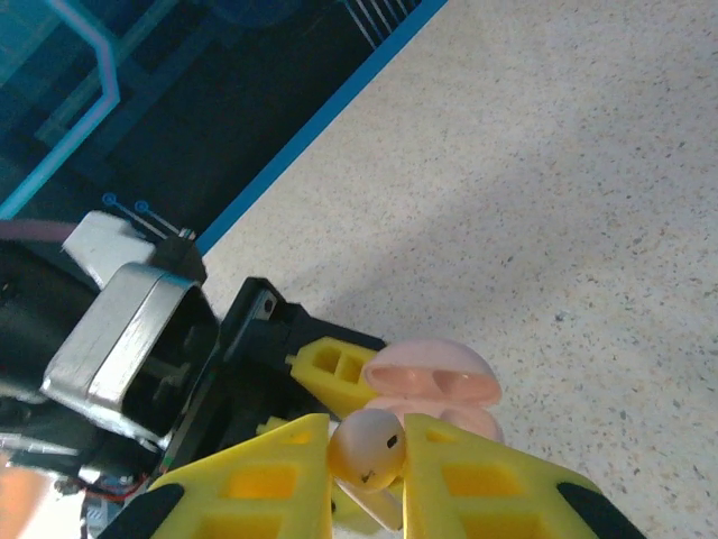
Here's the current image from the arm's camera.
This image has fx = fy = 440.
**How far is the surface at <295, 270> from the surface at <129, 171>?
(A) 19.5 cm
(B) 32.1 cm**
(B)

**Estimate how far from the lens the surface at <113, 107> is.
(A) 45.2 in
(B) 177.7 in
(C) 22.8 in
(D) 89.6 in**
(C)

